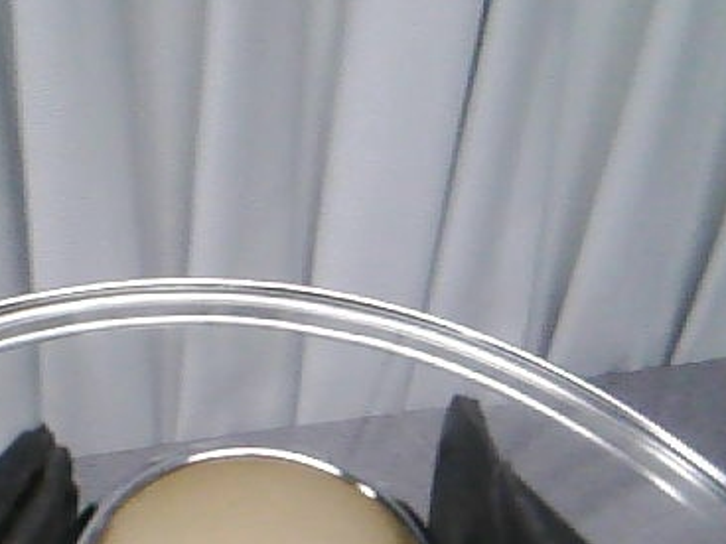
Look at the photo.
Q1. How distant is the spot at pixel (217, 355) from the spot at pixel (257, 24)?
[1] 23.4 cm
[2] 11.1 cm
A1. [1] 23.4 cm

Q2. From this vantage point, how far off is the spot at pixel (547, 20)?
[1] 19.1 cm
[2] 35.4 cm
[3] 121.6 cm
[4] 65.6 cm
A2. [4] 65.6 cm

Q3. What's the z-distance of the curtain located at (233, 103) from the camera?
[1] 58.5 cm
[2] 35.2 cm
A3. [1] 58.5 cm

Q4. From the camera, how far is the spot at pixel (298, 269)?
[1] 147.6 cm
[2] 67.6 cm
[3] 99.9 cm
[4] 218.1 cm
A4. [2] 67.6 cm

Q5. How far does the camera sit from the spot at pixel (216, 204)?
[1] 120.9 cm
[2] 60.6 cm
A5. [2] 60.6 cm

Q6. Checking: how far is the spot at pixel (444, 38) from my camera right now?
[1] 62.8 cm
[2] 117.6 cm
[3] 220.1 cm
[4] 411.9 cm
A6. [1] 62.8 cm

